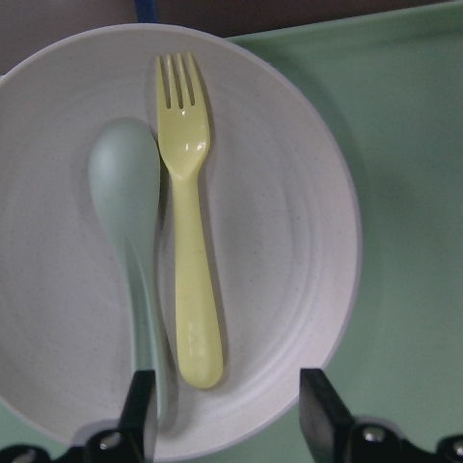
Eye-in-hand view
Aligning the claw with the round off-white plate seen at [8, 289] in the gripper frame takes 110 mm left and 20 mm up.
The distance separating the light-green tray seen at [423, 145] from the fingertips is 152 mm.
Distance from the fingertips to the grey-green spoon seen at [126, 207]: 99 mm.
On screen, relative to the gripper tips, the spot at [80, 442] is lower.
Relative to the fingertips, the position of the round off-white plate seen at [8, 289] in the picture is higher.
